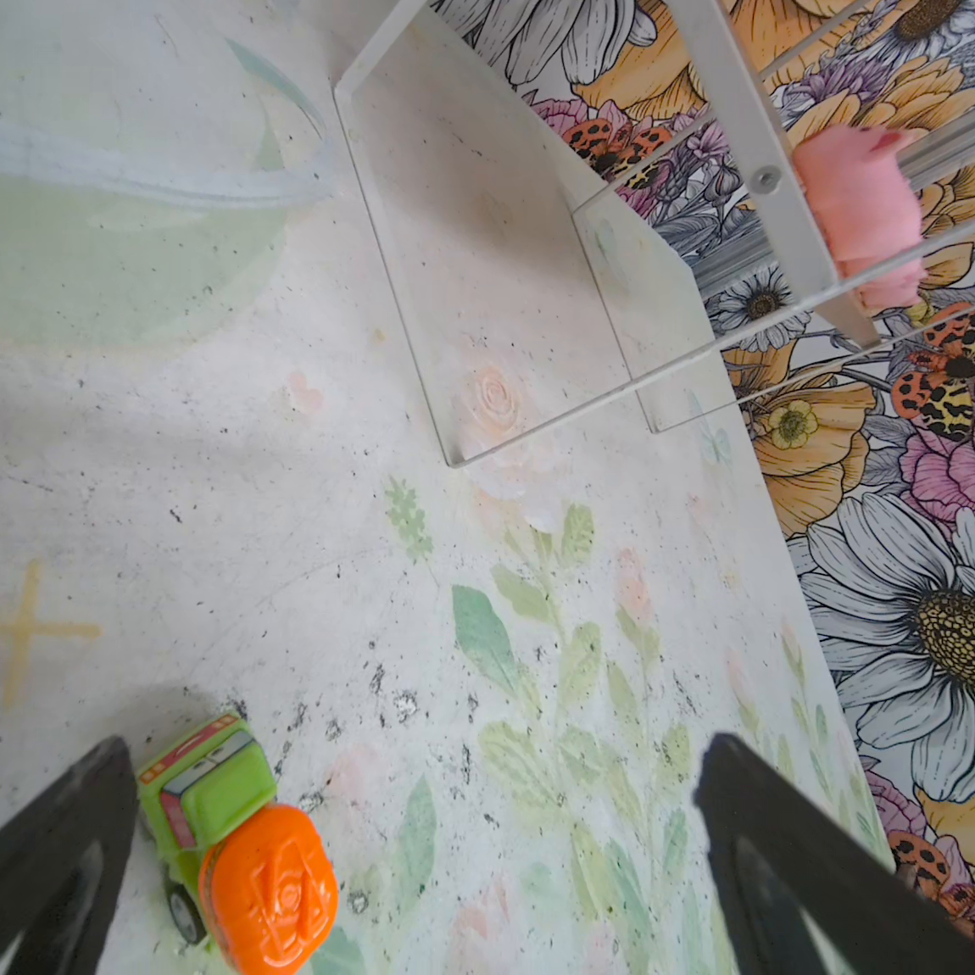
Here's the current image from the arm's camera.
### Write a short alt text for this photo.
A small toy vehicle sits on a worn, leaf-patterned white surface near a clear plastic structure and a pink pig figure.

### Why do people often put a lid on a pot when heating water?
A lid keeps heat and steam in, so the water boils faster and uses less energy.

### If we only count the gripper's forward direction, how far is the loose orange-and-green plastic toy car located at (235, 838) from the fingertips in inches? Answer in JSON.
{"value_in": 0.6}

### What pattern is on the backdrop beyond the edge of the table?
Large illustrated flowers and spotted butterflies

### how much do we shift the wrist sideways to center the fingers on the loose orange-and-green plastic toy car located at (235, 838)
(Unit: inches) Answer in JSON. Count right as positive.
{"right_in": -1.6}

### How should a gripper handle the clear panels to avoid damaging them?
Hold them gently by the edges and avoid scraping the flat faces, so they don't get scratched.

